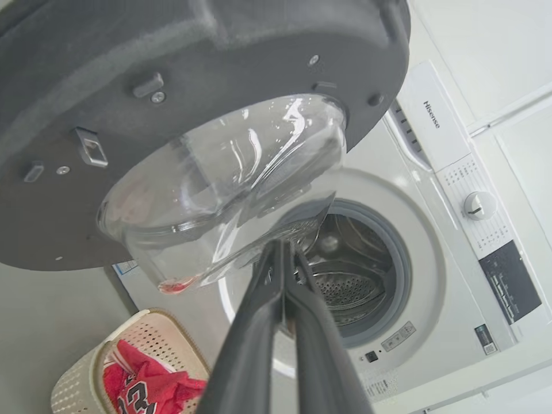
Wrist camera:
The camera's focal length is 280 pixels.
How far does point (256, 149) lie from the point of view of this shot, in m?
About 0.202 m from the camera.
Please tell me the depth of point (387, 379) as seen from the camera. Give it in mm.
Looks like 541 mm.
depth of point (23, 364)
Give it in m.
Maybe 0.430 m.
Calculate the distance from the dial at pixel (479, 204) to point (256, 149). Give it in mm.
It's about 447 mm.
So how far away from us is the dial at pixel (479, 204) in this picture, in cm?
Around 46.2 cm.
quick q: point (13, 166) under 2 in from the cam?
no
